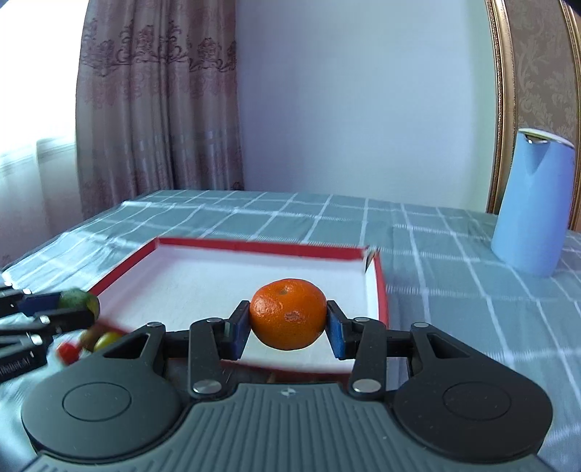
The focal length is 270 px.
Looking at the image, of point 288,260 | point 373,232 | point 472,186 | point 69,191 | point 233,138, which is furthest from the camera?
point 233,138

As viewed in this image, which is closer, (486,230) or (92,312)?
(92,312)

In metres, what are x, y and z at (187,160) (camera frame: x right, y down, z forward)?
(-0.467, -0.377, 1.150)

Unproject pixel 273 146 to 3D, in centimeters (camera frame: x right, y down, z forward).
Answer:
(-8.2, -50.0, 134.5)

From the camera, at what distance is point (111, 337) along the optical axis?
0.207 m

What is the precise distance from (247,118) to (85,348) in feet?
4.565

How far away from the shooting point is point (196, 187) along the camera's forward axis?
1.227 m

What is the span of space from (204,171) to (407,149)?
1.003m

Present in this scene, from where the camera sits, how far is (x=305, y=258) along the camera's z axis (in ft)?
1.202

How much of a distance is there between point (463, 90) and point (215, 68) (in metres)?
1.184

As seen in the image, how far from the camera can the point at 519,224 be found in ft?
1.100

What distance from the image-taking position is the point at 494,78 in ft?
2.184

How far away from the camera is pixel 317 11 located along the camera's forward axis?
3.028ft

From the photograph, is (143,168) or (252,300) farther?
(143,168)

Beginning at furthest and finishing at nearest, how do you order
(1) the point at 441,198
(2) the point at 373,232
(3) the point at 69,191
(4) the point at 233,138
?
(4) the point at 233,138 → (1) the point at 441,198 → (3) the point at 69,191 → (2) the point at 373,232

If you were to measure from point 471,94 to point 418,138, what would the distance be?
31.1 cm

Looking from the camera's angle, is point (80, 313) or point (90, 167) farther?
point (90, 167)

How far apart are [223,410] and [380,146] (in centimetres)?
118.2

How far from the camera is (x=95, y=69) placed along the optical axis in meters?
0.701

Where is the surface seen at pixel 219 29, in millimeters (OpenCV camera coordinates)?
(-372, -1137, 1085)

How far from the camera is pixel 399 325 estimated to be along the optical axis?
0.263 meters

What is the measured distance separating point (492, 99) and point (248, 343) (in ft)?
3.733

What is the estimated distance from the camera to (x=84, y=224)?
22.98 inches
